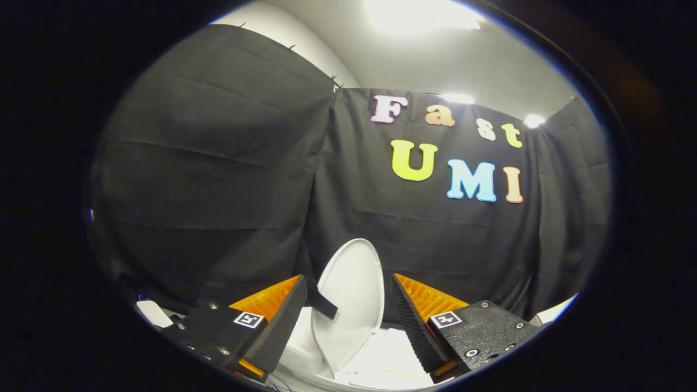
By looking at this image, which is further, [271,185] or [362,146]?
[362,146]

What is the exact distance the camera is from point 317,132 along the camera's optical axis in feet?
3.604

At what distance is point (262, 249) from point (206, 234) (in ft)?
1.018

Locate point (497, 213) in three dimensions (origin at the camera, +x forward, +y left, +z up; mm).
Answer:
(882, -939, -73)

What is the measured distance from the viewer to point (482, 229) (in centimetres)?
89.6

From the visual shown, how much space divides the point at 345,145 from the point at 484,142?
102.9cm

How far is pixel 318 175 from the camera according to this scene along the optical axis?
1109mm

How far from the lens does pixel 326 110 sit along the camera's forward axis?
1.156 meters

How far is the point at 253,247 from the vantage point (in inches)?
28.92

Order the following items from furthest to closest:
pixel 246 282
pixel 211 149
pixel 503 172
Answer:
pixel 503 172 → pixel 246 282 → pixel 211 149

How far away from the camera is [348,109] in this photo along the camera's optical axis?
3.836 ft

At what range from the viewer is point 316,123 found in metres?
1.092

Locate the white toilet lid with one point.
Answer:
(351, 294)

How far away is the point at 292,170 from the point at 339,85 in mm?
1107

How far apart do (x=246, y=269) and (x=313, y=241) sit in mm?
473

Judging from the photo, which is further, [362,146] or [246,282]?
[362,146]

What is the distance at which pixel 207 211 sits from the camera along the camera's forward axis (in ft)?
1.771

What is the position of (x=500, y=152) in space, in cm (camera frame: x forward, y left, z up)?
(93.7, -108.6, 43.1)
